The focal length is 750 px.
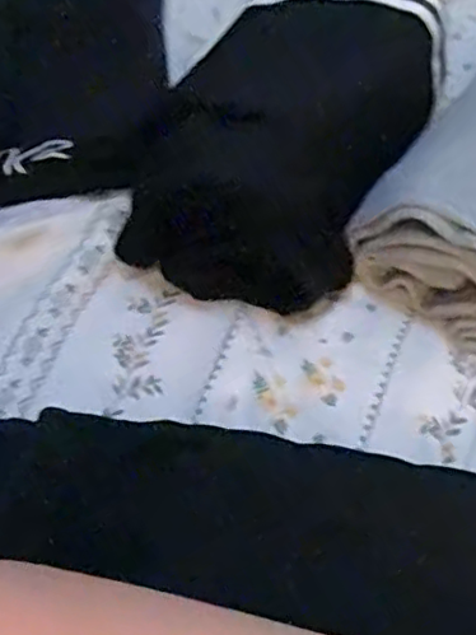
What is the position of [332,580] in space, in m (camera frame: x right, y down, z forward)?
(0.044, 0.122, 0.335)

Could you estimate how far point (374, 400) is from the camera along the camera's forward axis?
0.42m

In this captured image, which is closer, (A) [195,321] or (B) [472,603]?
(B) [472,603]

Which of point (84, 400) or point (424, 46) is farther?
point (424, 46)

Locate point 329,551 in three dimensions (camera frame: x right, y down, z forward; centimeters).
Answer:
(4.3, 11.1, 34.4)

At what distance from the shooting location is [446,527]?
0.36m

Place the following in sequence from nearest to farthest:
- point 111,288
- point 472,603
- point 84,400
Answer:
point 472,603 → point 84,400 → point 111,288

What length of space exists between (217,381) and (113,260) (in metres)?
0.12

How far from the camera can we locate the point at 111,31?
1.947ft

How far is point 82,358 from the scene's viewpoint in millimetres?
451

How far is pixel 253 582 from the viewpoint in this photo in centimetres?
33.1

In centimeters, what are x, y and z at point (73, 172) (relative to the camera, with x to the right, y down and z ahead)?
(-10.9, -9.6, 52.4)

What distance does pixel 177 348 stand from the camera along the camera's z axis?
454mm

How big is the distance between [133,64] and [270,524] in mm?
390

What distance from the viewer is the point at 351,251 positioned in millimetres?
476

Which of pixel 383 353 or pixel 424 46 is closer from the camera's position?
pixel 383 353

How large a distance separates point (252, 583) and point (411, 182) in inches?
9.86

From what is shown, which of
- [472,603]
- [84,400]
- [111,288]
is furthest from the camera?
[111,288]

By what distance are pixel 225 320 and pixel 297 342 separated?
0.05 m

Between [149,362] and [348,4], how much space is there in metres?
0.27

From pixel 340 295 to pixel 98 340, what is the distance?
0.15 m

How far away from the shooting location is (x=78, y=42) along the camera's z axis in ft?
1.93

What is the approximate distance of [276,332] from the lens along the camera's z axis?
18.11 inches
